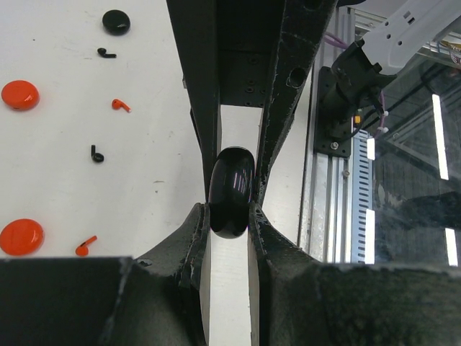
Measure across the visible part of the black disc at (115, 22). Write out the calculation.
Actual size: about 4.8 cm
Edge pixels: (102, 22), (130, 22)
Apparent size = 130 - 102 = 28 px
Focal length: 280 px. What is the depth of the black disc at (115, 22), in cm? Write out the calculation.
Depth = focal length * actual size / apparent size = 280 * 4.8 / 28 = 48.0 cm
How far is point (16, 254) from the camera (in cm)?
36.0
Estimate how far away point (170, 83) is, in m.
0.508
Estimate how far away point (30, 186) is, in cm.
40.6
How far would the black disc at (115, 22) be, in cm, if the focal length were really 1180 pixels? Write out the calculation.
Depth = focal length * actual size / apparent size = 1180 * 4.8 / 28 = 202.3 cm
